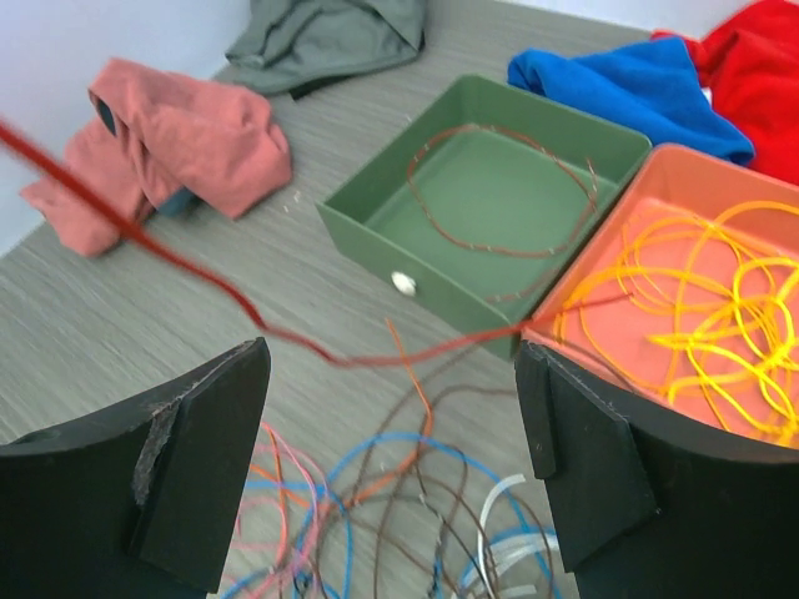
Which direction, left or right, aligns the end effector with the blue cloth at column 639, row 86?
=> Right, I think.
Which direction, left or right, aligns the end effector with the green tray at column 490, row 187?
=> Right, I think.
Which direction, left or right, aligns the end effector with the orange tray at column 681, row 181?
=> Right, I think.
